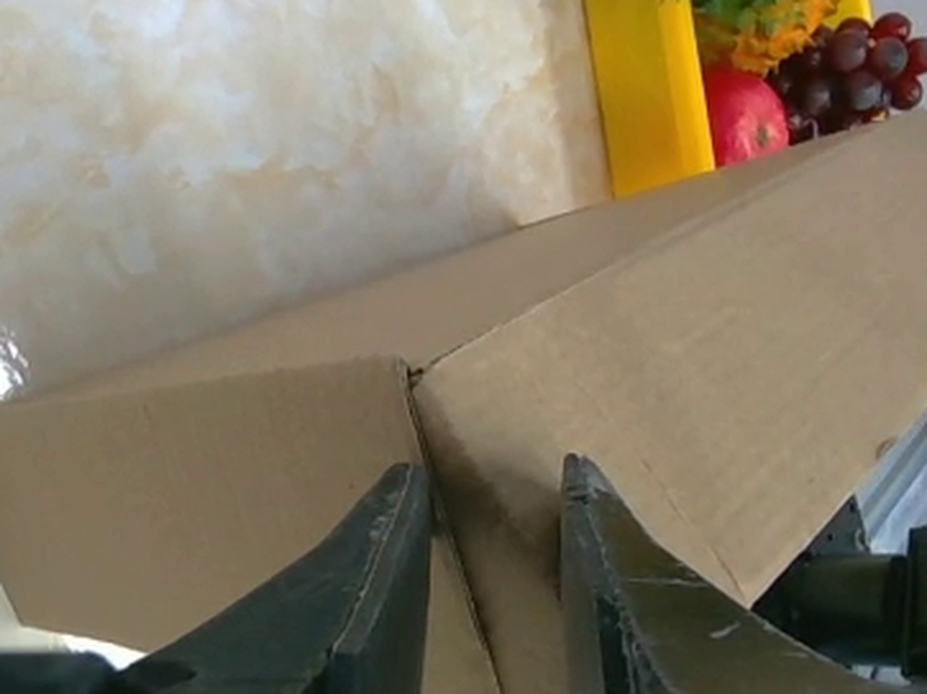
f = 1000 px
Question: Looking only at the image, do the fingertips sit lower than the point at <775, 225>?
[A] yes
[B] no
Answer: A

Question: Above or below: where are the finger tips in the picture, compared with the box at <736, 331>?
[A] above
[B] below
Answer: B

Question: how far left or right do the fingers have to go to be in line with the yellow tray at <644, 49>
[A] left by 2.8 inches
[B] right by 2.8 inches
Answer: B

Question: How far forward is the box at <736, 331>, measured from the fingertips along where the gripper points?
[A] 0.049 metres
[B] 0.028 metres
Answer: A

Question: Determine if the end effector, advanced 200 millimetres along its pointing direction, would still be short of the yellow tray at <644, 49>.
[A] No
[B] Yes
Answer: B

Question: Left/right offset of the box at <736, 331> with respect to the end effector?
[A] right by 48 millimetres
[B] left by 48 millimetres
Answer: A

